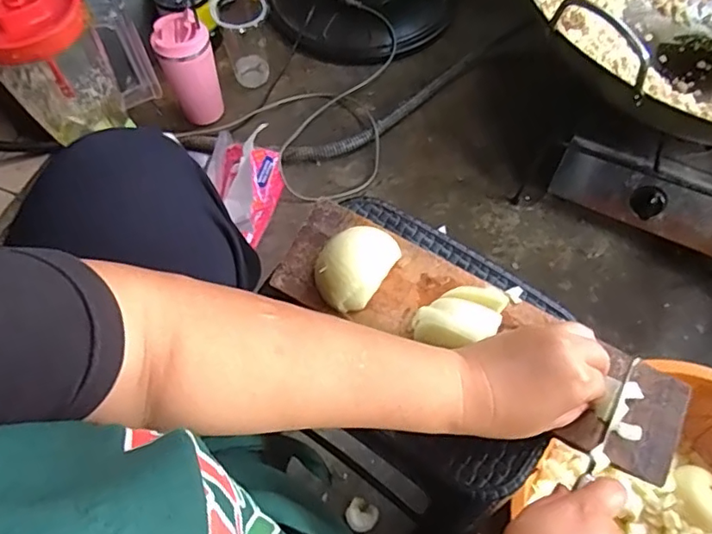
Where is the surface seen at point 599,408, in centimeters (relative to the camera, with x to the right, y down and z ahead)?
(19.0, 11.1, 43.0)

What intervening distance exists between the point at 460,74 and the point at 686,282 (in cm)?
51.7

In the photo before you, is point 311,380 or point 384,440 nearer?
point 311,380

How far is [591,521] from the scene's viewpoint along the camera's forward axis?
331 mm

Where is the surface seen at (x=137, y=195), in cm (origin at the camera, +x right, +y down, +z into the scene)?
(-17.0, -5.5, 42.9)

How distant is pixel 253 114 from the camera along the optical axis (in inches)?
37.92

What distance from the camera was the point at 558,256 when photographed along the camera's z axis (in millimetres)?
851

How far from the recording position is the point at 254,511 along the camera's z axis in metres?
0.29

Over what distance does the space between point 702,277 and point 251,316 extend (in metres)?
0.76

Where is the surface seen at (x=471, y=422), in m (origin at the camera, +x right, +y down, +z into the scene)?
(0.077, 0.103, 0.367)

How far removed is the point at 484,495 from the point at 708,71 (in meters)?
0.74

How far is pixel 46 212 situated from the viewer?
414 mm

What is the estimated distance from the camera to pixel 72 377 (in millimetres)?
238

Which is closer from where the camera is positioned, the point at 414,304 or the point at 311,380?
the point at 311,380

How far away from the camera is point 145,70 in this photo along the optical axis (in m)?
0.70

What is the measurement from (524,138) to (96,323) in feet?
2.69

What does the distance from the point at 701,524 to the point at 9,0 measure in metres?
0.94

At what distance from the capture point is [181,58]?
82.7 centimetres

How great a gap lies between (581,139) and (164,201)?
0.63 m

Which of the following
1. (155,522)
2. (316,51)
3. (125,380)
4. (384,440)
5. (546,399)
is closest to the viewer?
(155,522)

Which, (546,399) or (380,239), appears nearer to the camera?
(546,399)

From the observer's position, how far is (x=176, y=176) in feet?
1.41

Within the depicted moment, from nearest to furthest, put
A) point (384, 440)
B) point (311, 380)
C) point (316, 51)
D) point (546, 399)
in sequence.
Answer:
point (311, 380)
point (546, 399)
point (384, 440)
point (316, 51)
